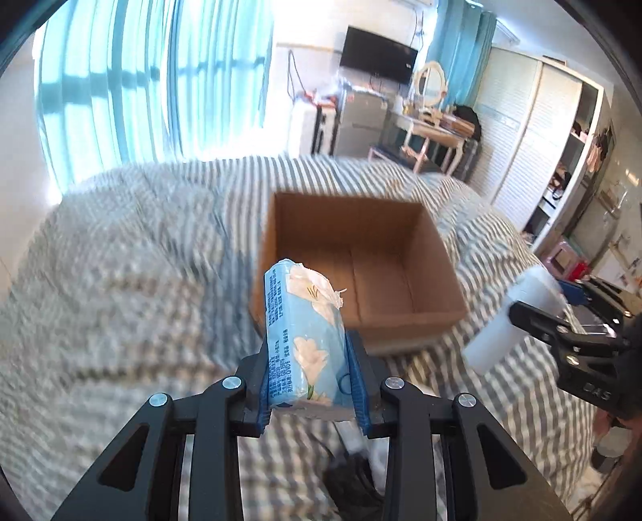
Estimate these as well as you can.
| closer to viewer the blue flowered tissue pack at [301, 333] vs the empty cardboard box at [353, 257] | the blue flowered tissue pack |
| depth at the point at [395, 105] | 1831 millimeters |
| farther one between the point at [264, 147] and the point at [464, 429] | the point at [264, 147] |
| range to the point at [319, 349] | 91 millimeters |
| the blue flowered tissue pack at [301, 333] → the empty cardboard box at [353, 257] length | 301 millimeters |
